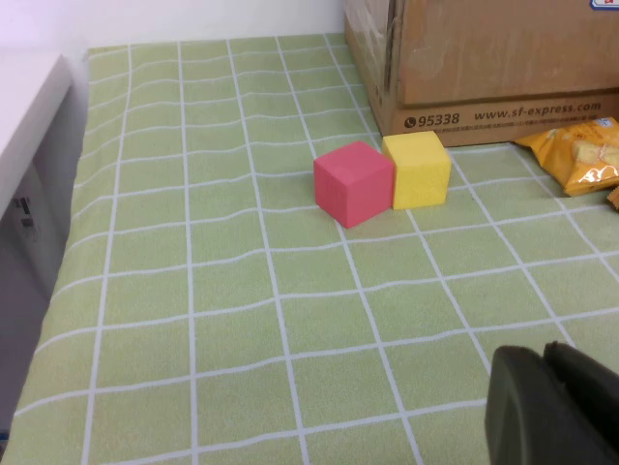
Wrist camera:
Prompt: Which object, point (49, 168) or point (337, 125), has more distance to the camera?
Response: It's point (49, 168).

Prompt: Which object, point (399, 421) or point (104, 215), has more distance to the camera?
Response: It's point (104, 215).

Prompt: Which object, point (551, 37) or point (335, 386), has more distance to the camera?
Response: It's point (551, 37).

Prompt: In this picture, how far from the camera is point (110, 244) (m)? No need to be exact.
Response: Somewhere near 0.39 meters.

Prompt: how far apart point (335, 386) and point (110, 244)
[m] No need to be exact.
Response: I get 0.18 meters.

